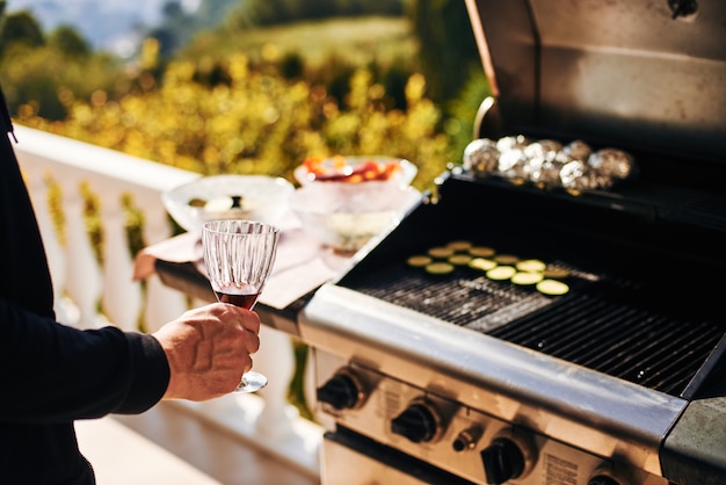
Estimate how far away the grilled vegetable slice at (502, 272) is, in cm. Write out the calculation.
Edges: (486, 273), (515, 273)
True size ≈ 5.8 cm
Apparent size = 515 - 486 = 29 px
Focal length ≈ 970 px
Depth = focal length × true size / apparent size = 970 × 5.8 / 29 = 194.0 cm
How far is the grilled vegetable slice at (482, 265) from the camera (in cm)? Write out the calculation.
Edges: (469, 261), (495, 267)
True size ≈ 5.3 cm
Apparent size = √((495 - 469)² + (267 - 261)²) = 27 px
Depth = focal length × true size / apparent size = 970 × 5.3 / 27 = 190.4 cm
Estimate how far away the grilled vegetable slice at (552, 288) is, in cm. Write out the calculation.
Edges: (536, 284), (568, 291)
True size ≈ 6.2 cm
Apparent size = √((568 - 536)² + (291 - 284)²) = 33 px
Depth = focal length × true size / apparent size = 970 × 6.2 / 33 = 182.2 cm
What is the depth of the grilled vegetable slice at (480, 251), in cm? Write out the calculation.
Edges: (468, 251), (495, 252)
True size ≈ 5.6 cm
Apparent size = √((495 - 468)² + (252 - 251)²) = 27 px
Depth = focal length × true size / apparent size = 970 × 5.6 / 27 = 201.2 cm
